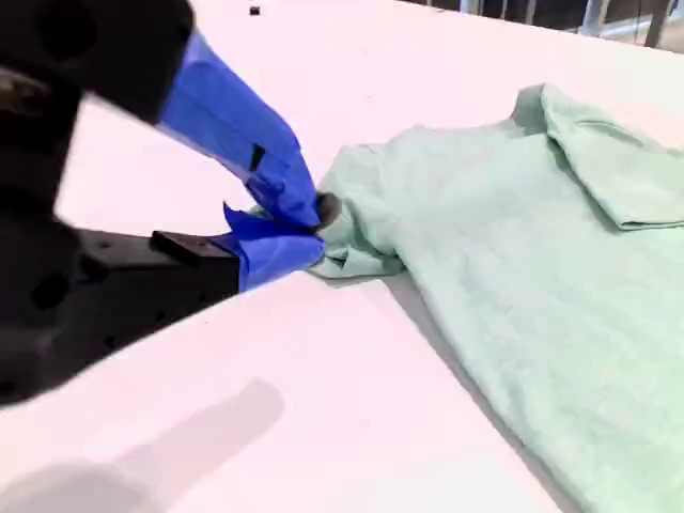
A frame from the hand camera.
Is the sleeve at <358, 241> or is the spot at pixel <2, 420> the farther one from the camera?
sleeve at <358, 241>

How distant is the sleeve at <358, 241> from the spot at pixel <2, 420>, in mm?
135

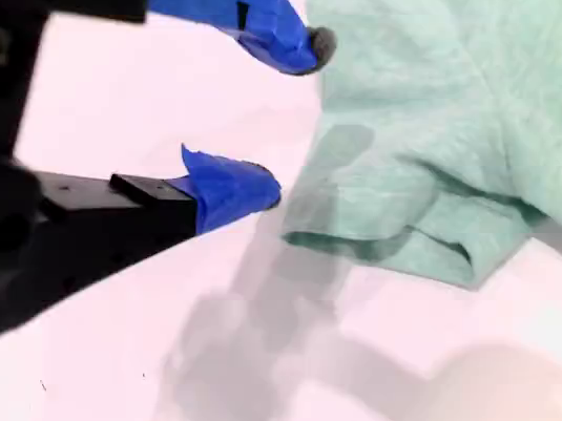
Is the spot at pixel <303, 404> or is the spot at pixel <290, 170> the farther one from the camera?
spot at pixel <290, 170>

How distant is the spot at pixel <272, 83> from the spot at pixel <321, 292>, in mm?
110

